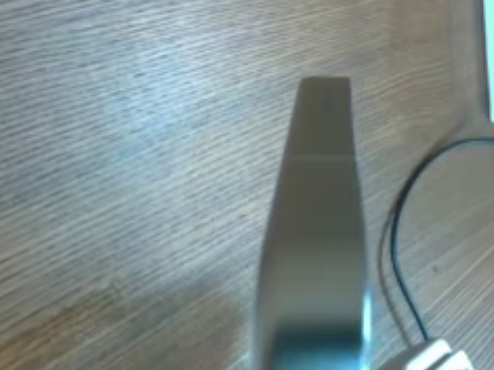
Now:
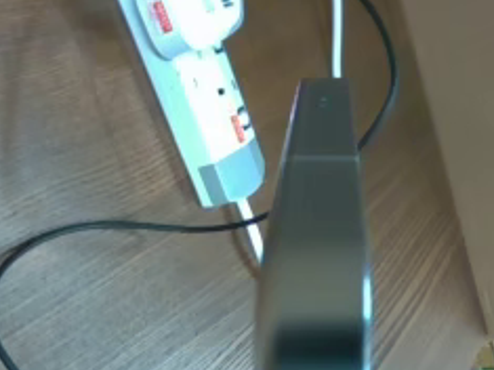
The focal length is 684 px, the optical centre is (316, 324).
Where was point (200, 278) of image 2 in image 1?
[476, 187]
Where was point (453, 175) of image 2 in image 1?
out of view
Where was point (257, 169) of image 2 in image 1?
out of view
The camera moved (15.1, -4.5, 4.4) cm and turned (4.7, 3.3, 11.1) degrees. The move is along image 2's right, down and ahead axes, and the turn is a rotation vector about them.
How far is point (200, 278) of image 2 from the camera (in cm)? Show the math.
In image 1: (476, 187)
Lens distortion: small
With the camera's turn undone = (476, 187) rotated by (-4.7, -3.3, -11.1) degrees = (410, 222)
Disparity in x = 410 - 200 = 210 px
Pixels from centre = 410 - 316 = 94 px
Depth = (focal length * move right - pixels from centre * move ahead) / disparity = (684 * 15.1 - 94 * 4.4) / 210 = (10328.4 - 413.6) / 210 = 9914.8 / 210 = 47.2 cm
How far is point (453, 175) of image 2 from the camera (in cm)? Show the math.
In image 1: out of view, so can't triangulate
Estimated depth: about 84.1 cm
